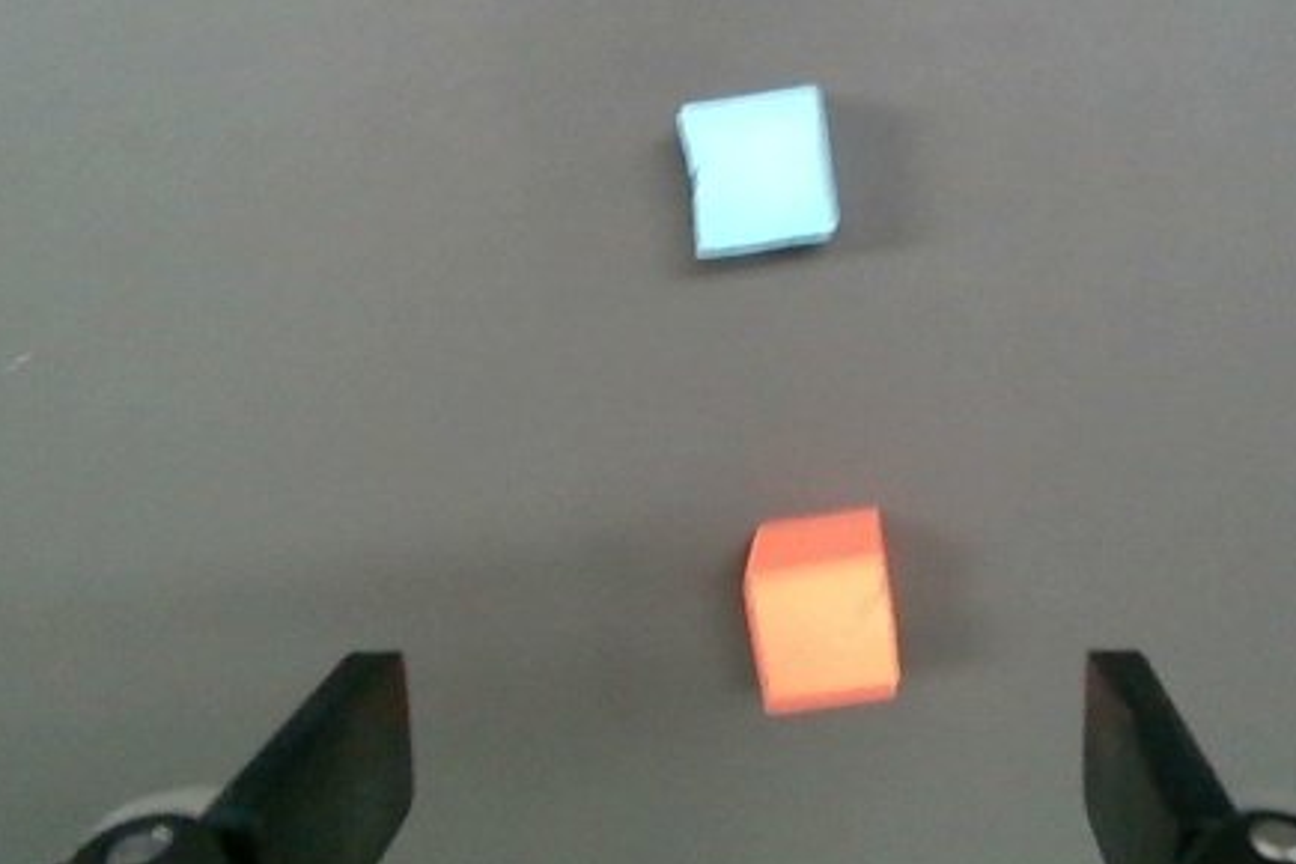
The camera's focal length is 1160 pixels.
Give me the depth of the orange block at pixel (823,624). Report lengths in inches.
That's 20.5 in.

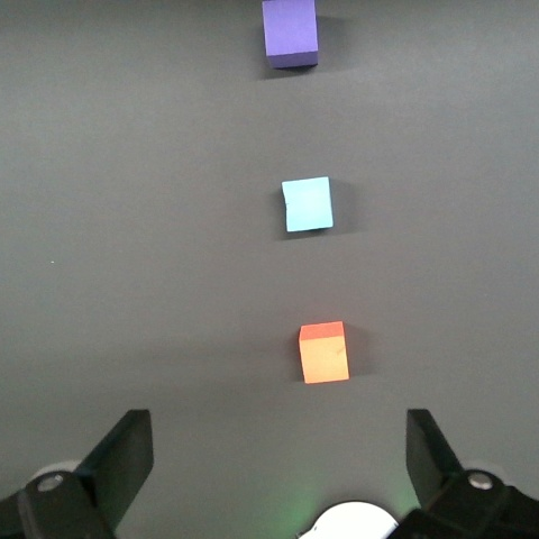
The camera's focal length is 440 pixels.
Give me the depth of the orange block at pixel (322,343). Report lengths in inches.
That's 23.0 in.

